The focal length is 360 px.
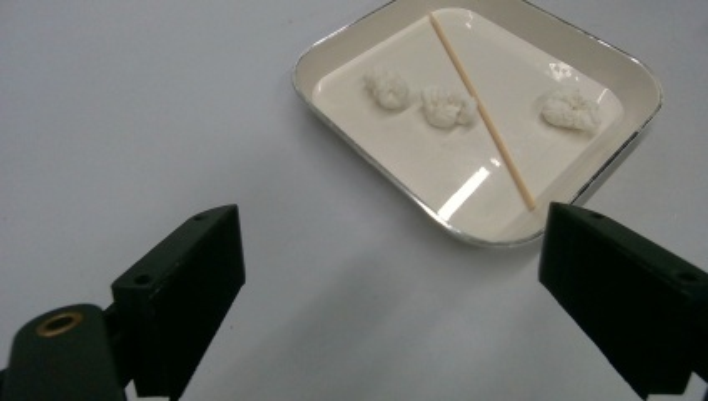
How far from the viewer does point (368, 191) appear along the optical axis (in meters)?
0.175

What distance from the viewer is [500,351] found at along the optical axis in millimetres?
139

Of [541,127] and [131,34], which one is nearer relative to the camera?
[541,127]

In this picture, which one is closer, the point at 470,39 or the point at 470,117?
the point at 470,117

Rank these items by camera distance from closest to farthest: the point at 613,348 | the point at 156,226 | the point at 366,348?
the point at 613,348 < the point at 366,348 < the point at 156,226

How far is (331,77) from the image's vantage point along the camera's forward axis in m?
0.211

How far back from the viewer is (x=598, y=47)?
200mm

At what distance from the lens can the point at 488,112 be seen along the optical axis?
19.6 cm

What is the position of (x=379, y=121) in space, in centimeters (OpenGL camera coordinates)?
(1.4, 4.3, -19.4)

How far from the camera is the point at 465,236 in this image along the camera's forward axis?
0.468 feet

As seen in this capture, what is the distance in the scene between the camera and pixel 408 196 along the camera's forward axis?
0.154m

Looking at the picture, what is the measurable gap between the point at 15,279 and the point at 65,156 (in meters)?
0.066

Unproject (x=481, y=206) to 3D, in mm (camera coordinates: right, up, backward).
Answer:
(59, -3, -168)

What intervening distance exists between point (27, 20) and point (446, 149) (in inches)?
11.48

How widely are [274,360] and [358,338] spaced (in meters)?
0.033

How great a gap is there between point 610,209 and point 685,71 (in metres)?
0.120

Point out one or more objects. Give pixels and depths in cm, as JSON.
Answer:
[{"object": "thin wooden stick", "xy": [483, 112], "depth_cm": 19.5}, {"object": "tray", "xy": [346, 55], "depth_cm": 21.4}]

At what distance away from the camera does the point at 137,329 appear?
0.202 feet
